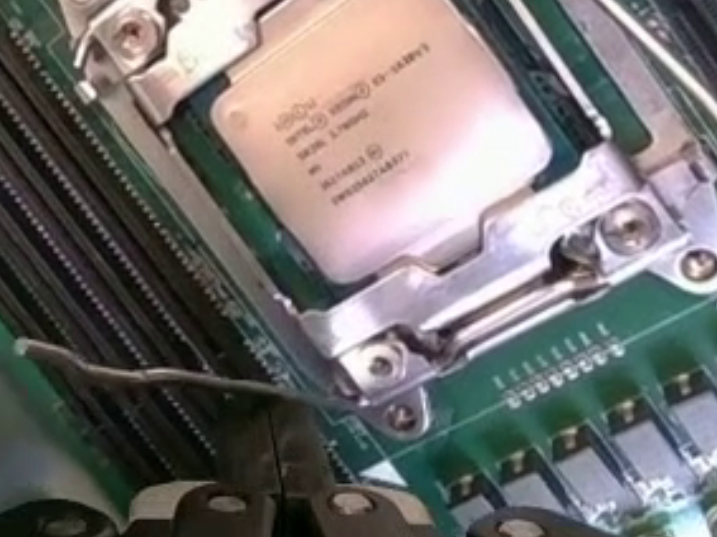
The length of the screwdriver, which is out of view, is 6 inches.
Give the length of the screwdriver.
6 inches

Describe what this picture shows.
A close-up of a green circuit board with a silver processor seated in a metal socket frame, long dark memory slots to the left, and dark gripper parts at the bottom edge.

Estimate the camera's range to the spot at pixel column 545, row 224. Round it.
16cm.

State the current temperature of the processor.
Can't tell from the photo.

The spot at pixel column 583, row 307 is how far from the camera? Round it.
18cm.

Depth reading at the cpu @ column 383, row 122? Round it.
16cm.

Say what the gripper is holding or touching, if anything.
It seems to be at the thin metal lever.

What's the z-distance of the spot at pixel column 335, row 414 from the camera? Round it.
19cm.

